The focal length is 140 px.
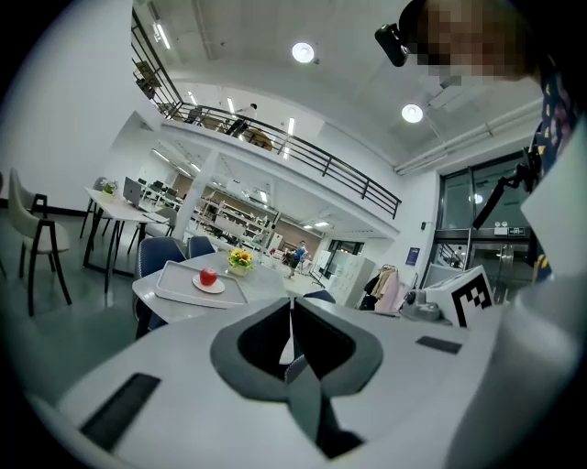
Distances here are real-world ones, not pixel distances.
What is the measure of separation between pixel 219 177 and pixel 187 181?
1791 millimetres

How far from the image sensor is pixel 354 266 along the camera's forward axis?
13.642 ft

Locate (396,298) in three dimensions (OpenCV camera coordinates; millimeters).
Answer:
(2327, 1508, 2506)

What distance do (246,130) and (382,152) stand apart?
4199 mm

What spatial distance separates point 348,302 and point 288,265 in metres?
3.039

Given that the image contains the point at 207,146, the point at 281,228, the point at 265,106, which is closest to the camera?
the point at 207,146

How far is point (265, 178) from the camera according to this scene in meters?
3.901

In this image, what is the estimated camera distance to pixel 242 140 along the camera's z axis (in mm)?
2835

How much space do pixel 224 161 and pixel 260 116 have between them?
180.2 cm

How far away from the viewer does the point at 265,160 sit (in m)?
2.985

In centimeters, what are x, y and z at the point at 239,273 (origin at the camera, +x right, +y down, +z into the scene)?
(-36.4, 28.9, 89.1)

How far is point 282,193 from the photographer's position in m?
4.652

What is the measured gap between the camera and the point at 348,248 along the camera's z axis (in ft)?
18.903

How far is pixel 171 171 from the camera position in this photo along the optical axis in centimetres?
436.9

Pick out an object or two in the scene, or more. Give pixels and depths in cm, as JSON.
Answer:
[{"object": "apple", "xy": [208, 276], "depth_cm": 53.6}]

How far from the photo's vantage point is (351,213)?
11.057 ft

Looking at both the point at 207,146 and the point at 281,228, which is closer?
the point at 207,146
